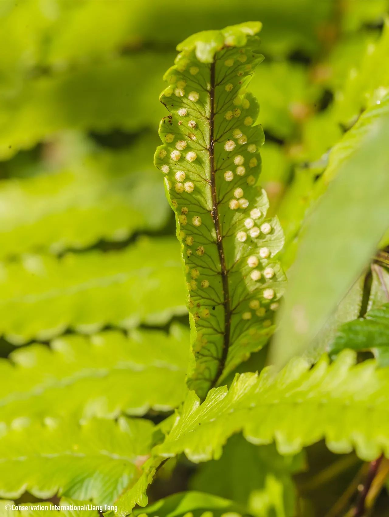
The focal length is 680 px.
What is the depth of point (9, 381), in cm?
13.1
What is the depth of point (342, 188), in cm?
8.9
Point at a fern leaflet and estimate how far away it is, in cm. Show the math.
Pixel: (220, 198)
Edges: (209, 32), (230, 368)
Span in the image = sqrt((230 - 209)^2 + (368 - 32)^2) = 337 px
Actual span ≈ 4.8 cm
Distance = focal length * actual span / span in the image = 680 * 4.8 / 337 = 9.7 cm
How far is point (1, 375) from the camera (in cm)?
13.2
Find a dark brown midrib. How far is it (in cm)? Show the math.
Pixel: (218, 231)
Edges: (210, 65), (215, 383)
Span in the image = sqrt((215 - 210)^2 + (383 - 65)^2) = 318 px
Actual span ≈ 4.7 cm
Distance = focal length * actual span / span in the image = 680 * 4.7 / 318 = 10.1 cm
